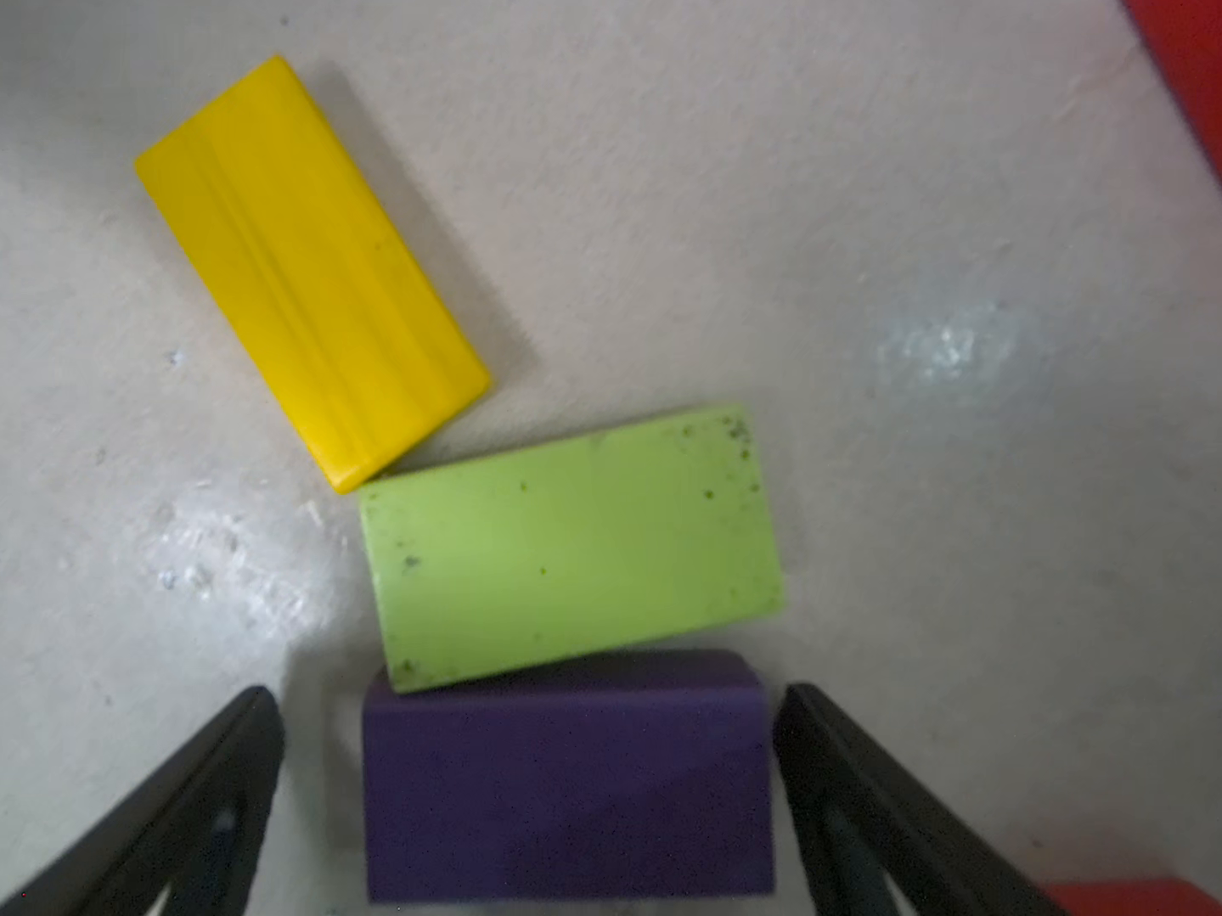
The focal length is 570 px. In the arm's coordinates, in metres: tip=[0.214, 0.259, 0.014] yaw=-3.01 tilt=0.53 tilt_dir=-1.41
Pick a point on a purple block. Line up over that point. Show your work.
Purple block: pixel (574, 779)
Where the gripper would land: (532, 729)
Offset right in the image ~ 0.007 m
Offset up in the image ~ -0.004 m
Image right, in the arm's axes = (cos(yaw), sin(yaw)) = (cos(-3.01), sin(-3.01)) = (-0.991, -0.131)
Image up, in the arm's axes = (-sin(yaw), cos(yaw)) = (0.131, -0.991)
Move = offset right * image right + offset up * image up = 0.007 * (-0.991, -0.131) + (-0.004) * (0.131, -0.991) = (-0.007, 0.003) m
New position = tip + move = (0.214, 0.259) + (-0.007, 0.003) = (0.207, 0.262) m
Distance to move = sqrt((-0.007)**2 + 0.003**2) = 0.008 m
Lined up already (within 0.02 m)? 0.008 < 0.02, so yes
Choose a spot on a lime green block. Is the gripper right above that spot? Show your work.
Lime green block: pixel (563, 549)
Where the gripper would land: (532, 729)
Offset right in the image ~ 0.005 m
Offset up in the image ~ 0.030 m
Image right, in the arm's axes = (cos(yaw), sin(yaw)) = (cos(-3.01), sin(-3.01)) = (-0.991, -0.131)
Image up, in the arm's axes = (-sin(yaw), cos(yaw)) = (0.131, -0.991)
Move = offset right * image right + offset up * image up = 0.005 * (-0.991, -0.131) + 0.030 * (0.131, -0.991) = (-0.001, -0.030) m
New position = tip + move = (0.214, 0.259) + (-0.001, -0.030) = (0.213, 0.229) m
Distance to move = sqrt((-0.001)**2 + (-0.030)**2) = 0.030 m
Lined up (within 0.02 m)? 0.030 >= 0.02, so no
